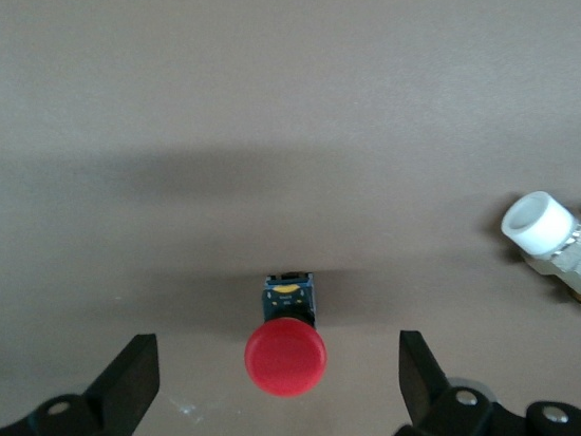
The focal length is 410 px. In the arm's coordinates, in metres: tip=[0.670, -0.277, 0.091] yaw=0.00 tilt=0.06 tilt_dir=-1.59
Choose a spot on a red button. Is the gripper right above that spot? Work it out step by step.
Red button: at (285, 352)
Spot straight below the gripper: (290, 260)
Offset right in the picture: about 0.000 m
Offset up in the picture: about -0.020 m
Picture right, in the arm's axes = (cos(yaw), sin(yaw)) = (cos(0.00), sin(0.00)) = (1.000, 0.000)
Picture up, in the arm's axes = (-sin(yaw), cos(yaw)) = (0.000, 1.000)
Move = offset right * picture right + offset up * picture up = 0.000 * (1.000, 0.000) + (-0.020) * (0.000, 1.000) = (0.000, -0.020) m
Goal = tip + move = (0.670, -0.277) + (0.000, -0.020) = (0.670, -0.297) m
Distance to move = sqrt(0.000^2 + (-0.020)^2) = 0.02000 m
Lined up (within 0.02 m)? 0.02000 >= 0.02, so no
